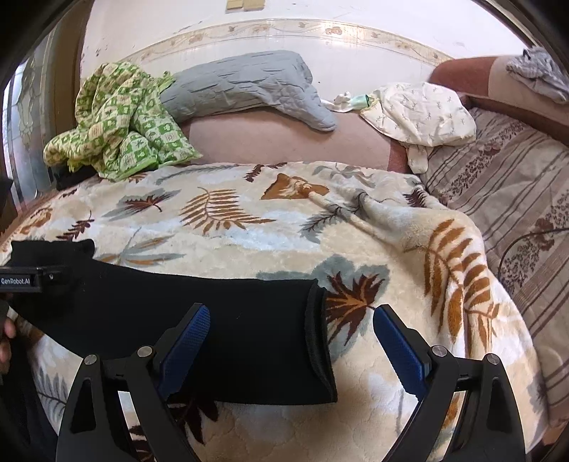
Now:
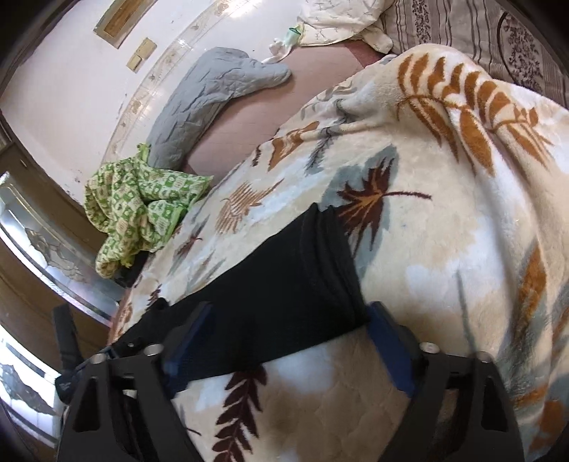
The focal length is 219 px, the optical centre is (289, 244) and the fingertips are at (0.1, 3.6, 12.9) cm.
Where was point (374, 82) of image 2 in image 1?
[412, 216]
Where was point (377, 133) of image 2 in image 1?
[379, 246]
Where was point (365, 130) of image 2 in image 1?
[369, 235]
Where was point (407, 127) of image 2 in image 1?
[407, 261]
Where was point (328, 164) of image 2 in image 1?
[326, 242]
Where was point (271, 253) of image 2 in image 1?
[270, 301]
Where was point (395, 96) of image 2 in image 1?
[420, 240]
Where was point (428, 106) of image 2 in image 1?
[438, 266]
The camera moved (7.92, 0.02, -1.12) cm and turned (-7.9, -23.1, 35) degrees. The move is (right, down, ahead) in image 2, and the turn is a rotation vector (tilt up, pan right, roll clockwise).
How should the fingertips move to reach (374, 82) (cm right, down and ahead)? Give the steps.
Match in image 1: (412, 216)
Lens distortion: significant, but it mostly cancels in the depth
With the camera's turn undone = (412, 216) rotated by (7.9, 23.1, -35) degrees = (504, 38)
Shift in x = 504 - 374 = 130 px
Pixels from centre = 504 - 289 = 215 px
Depth = (focal length * move right - pixels from centre * move ahead) / shift = (219 * 7.92 - 215 * (-1.12)) / 130 = (1734.48 - (-240.8)) / 130 = 1975.28 / 130 = 15.2 cm
Right of the camera ≈ 7.9 cm
Down from the camera ≈ -15.1 cm
Offset = (right, down, depth) - fingertips = (7.9, -15.1, 15.2) - (0.1, 3.6, 12.9) = (7.8, -18.7, 2.3) cm
Would closing now pinch that exact spot? no
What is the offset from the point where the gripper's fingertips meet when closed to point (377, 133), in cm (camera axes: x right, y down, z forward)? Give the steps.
Match in image 1: (379, 246)
Lens distortion: too large to triangulate
Depth ≈ 21.6 cm
Right of the camera ≈ 10.2 cm
Down from the camera ≈ -13.0 cm
Offset = (right, down, depth) - fingertips = (10.2, -13.0, 21.6) - (0.1, 3.6, 12.9) = (10.1, -16.6, 8.7) cm
Would closing now pinch that exact spot? no
